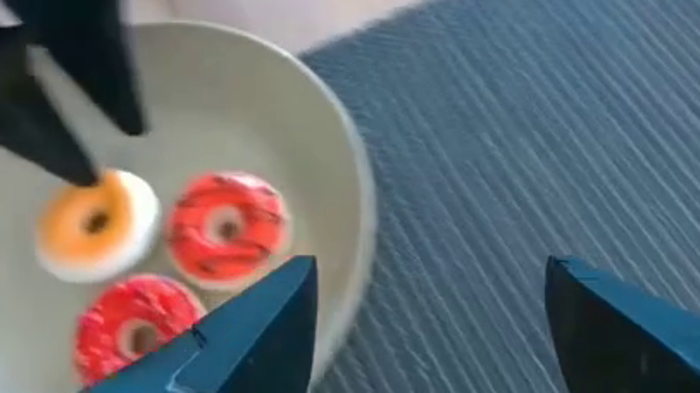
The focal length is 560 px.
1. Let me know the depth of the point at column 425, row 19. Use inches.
11.5 in from the camera.
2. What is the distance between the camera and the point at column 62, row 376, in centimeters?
About 22.6 cm from the camera.
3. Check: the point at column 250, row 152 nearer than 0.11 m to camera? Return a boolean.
false
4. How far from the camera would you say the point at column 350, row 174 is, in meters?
I'd say 0.233 m.
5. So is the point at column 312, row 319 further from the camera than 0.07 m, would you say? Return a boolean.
true
